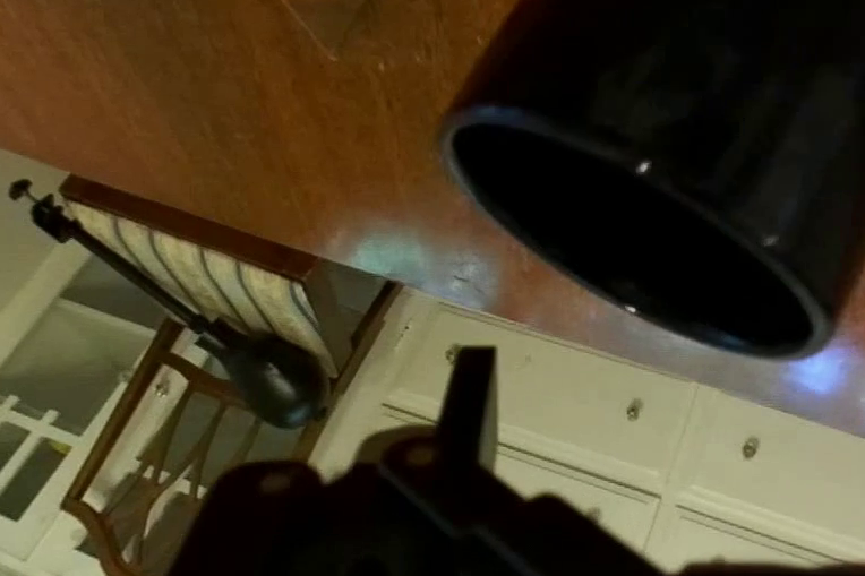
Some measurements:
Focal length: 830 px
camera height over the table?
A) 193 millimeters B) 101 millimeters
A
